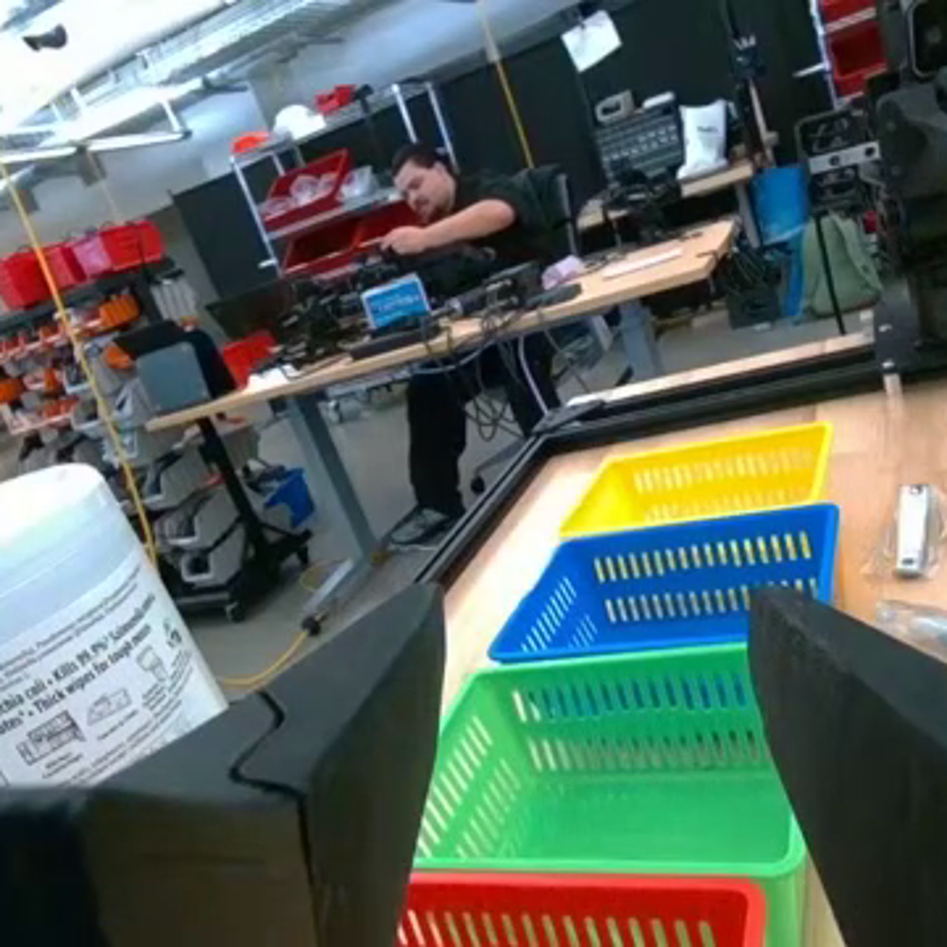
> If the gripper is at the image centre, which way, right or left, must it move in the image to reach the blue bin located at (643,590)?
right
> To turn away from the blue bin located at (643,590), should the wrist camera pan right or left?
left
